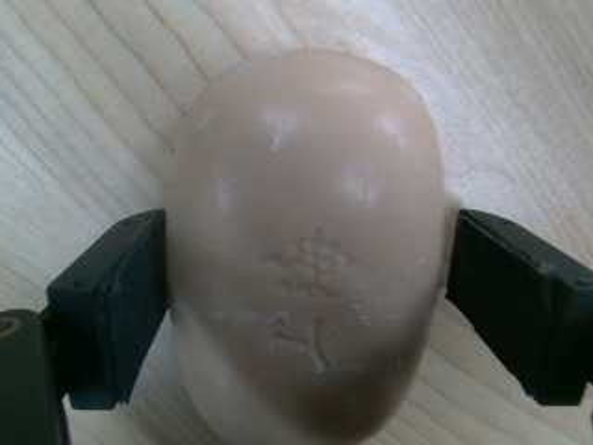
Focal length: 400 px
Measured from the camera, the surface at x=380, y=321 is 7.1 centimeters away.
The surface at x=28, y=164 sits 9.2 centimeters from the camera.
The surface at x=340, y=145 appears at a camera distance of 6.4 centimeters.
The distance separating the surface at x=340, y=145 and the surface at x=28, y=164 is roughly 7.5 centimeters.
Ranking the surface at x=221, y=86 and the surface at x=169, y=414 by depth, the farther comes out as the surface at x=169, y=414.
